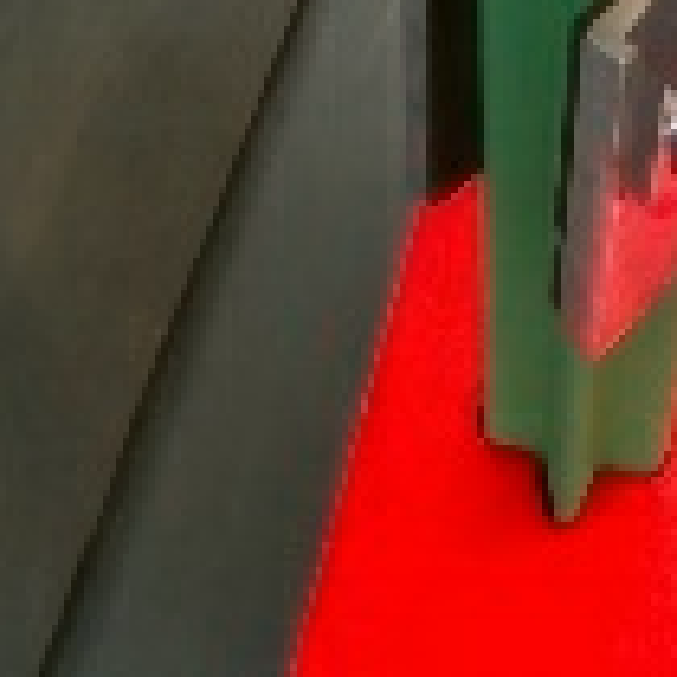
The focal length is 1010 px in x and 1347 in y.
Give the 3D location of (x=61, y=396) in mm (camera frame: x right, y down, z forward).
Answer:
(-65, 11, 252)

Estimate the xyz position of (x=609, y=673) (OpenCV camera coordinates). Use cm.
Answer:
(4.7, 4.3, 16.8)

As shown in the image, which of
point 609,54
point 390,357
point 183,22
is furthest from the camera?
point 183,22

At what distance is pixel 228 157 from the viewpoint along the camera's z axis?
0.301 meters

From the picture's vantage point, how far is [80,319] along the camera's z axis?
0.853 ft

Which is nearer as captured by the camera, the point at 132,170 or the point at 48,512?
the point at 48,512

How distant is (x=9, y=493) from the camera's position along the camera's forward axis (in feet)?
0.784

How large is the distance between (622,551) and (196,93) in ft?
0.560

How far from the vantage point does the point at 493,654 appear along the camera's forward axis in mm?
173

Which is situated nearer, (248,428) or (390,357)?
(390,357)

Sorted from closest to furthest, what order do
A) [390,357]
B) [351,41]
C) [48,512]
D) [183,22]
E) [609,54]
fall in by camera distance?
1. [609,54]
2. [390,357]
3. [48,512]
4. [183,22]
5. [351,41]

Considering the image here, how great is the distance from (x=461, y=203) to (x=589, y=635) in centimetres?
8.3

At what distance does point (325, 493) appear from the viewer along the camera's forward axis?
250 mm

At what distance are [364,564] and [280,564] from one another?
0.063 metres

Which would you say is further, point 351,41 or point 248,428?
point 351,41

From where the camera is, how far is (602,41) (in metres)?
0.107

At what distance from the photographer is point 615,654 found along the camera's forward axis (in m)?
0.169

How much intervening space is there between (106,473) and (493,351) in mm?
120

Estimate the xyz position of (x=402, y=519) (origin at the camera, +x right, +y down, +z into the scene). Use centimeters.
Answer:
(1.2, 2.5, 18.8)

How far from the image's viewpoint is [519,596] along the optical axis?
0.581 ft

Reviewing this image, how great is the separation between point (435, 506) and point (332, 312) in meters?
0.097

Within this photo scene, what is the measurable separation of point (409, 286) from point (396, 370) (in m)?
0.017

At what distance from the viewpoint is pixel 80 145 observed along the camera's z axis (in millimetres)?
270
